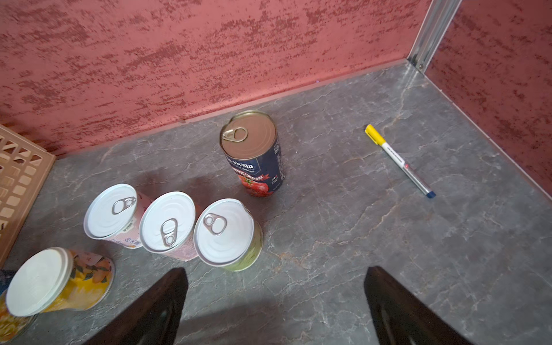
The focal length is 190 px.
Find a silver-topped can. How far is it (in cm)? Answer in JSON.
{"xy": [167, 222], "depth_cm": 25.2}
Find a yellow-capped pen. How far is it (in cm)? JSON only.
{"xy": [371, 131], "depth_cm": 33.6}
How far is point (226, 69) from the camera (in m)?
0.394
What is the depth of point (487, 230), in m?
0.248
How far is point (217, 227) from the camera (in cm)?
23.8
